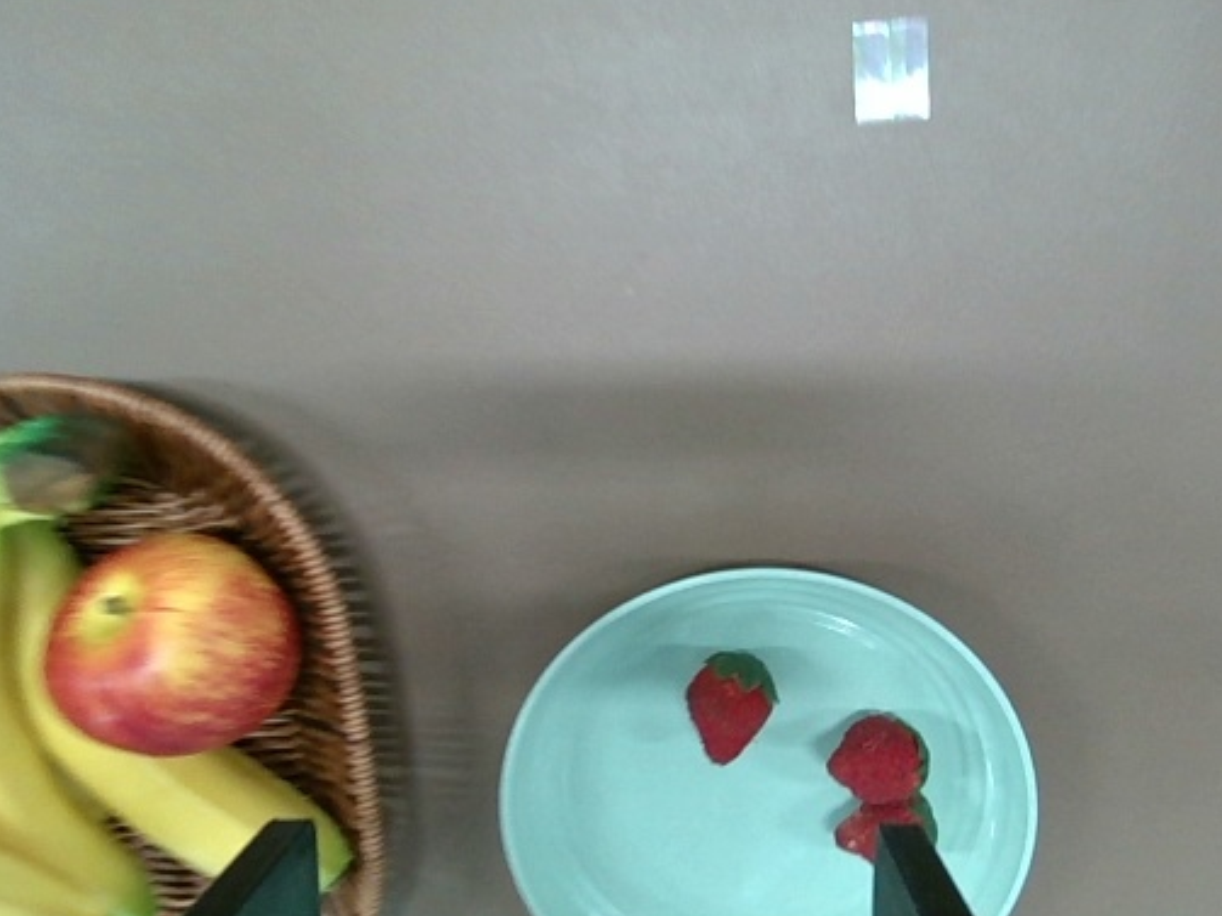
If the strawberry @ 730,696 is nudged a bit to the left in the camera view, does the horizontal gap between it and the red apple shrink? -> yes
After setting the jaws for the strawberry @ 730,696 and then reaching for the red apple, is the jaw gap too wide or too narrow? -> too narrow
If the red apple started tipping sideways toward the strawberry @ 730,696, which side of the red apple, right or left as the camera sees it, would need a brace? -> right
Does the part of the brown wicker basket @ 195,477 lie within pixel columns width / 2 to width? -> no
